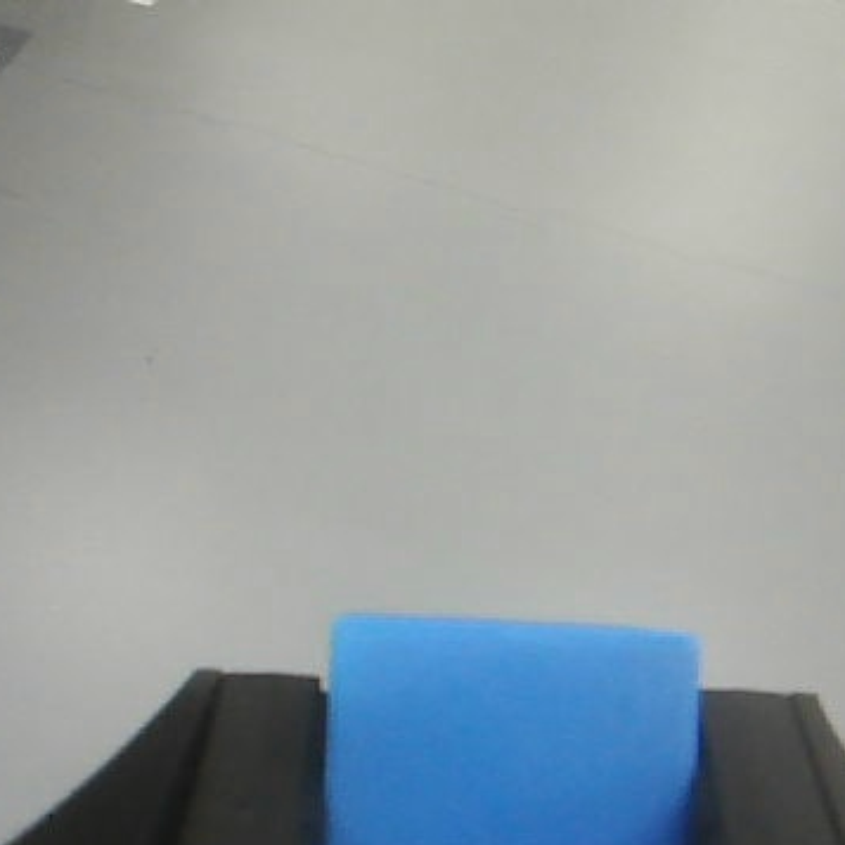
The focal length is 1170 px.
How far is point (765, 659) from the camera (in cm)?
131.1
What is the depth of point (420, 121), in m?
1.93
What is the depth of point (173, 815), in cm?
9.3
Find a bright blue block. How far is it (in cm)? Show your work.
Location: (512, 758)
Opposite edges: (331, 810), (686, 819)
Size in the image = √((686 - 331)² + (819 - 810)²) = 355 px
True size ≈ 3.3 cm
Distance = focal length · true size / size in the image = 1170 · 3.3 / 355 = 10.9 cm
